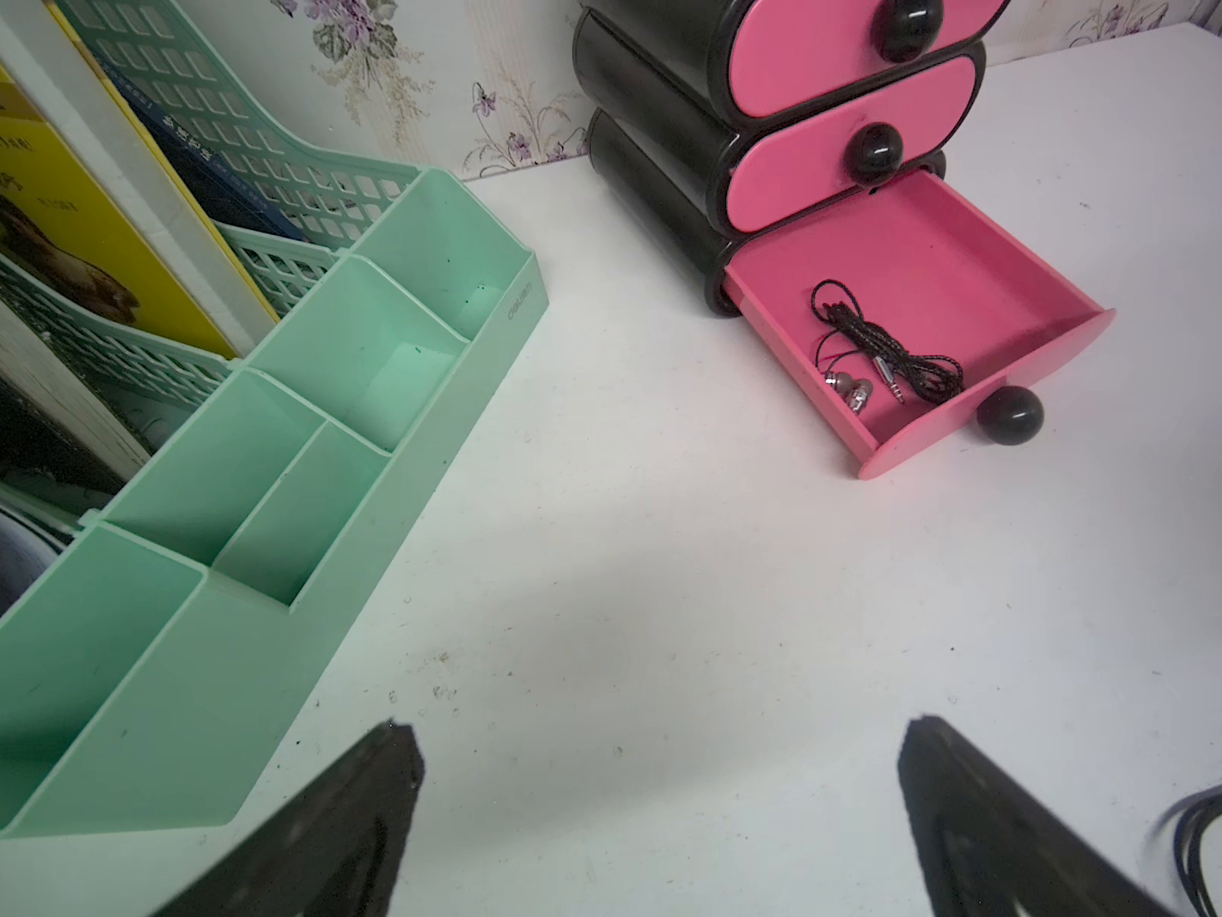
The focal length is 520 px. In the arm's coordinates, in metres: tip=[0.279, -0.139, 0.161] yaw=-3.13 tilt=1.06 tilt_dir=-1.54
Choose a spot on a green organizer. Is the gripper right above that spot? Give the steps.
Green organizer: at (117, 711)
Going straight down, the gripper lands at: (675, 787)
Error right in the picture ≈ -0.181 m
Error up in the picture ≈ 0.016 m
Picture right, in the arm's axes = (cos(yaw), sin(yaw)) = (cos(-3.13), sin(-3.13)) = (-1.000, -0.012)
Picture up, in the arm's axes = (-sin(yaw), cos(yaw)) = (0.012, -1.000)
Move = error right × picture right + error up × picture up = -0.181 × (-1.000, -0.012) + 0.016 × (0.012, -1.000) = (0.181, -0.014) m
Goal = tip + move = (0.279, -0.139) + (0.181, -0.014) = (0.460, -0.153) m
Length of the move = √(0.181² + (-0.014)²) = 0.182 m
Lined up (within 0.02 m)? 0.182 ≥ 0.02, so no
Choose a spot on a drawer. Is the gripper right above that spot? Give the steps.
Drawer: at (764, 59)
Going straight down, the gripper lands at: (675, 787)
Error right in the picture ≈ 0.047 m
Error up in the picture ≈ 0.253 m
Picture right, in the arm's axes = (cos(yaw), sin(yaw)) = (cos(-3.13), sin(-3.13)) = (-1.000, -0.012)
Picture up, in the arm's axes = (-sin(yaw), cos(yaw)) = (0.012, -1.000)
Move = error right × picture right + error up × picture up = 0.047 × (-1.000, -0.012) + 0.253 × (0.012, -1.000) = (-0.044, -0.254) m
Goal = tip + move = (0.279, -0.139) + (-0.044, -0.254) = (0.235, -0.393) m
Length of the move = √((-0.044)² + (-0.254)²) = 0.258 m
Lined up (within 0.02 m)? 0.258 ≥ 0.02, so no
